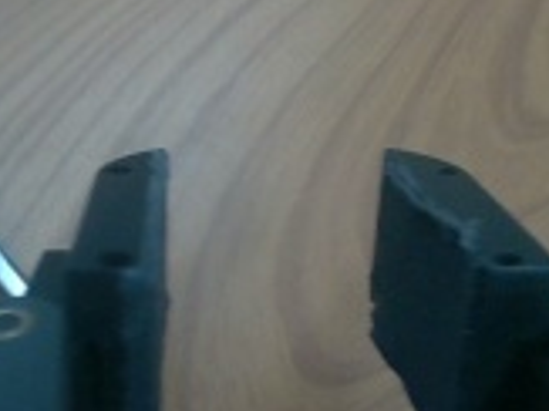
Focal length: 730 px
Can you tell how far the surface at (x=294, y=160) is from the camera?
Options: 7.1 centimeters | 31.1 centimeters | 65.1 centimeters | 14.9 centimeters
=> 14.9 centimeters
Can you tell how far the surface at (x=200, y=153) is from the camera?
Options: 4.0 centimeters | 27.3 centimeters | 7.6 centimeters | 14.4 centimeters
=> 14.4 centimeters
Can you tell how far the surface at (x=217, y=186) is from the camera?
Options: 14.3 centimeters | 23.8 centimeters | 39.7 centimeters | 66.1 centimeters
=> 14.3 centimeters
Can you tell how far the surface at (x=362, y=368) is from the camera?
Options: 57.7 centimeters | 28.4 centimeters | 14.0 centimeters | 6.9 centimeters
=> 14.0 centimeters
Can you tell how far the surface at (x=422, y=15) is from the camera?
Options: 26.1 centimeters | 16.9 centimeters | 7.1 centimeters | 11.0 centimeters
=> 16.9 centimeters
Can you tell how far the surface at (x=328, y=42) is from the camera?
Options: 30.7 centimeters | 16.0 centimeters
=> 16.0 centimeters
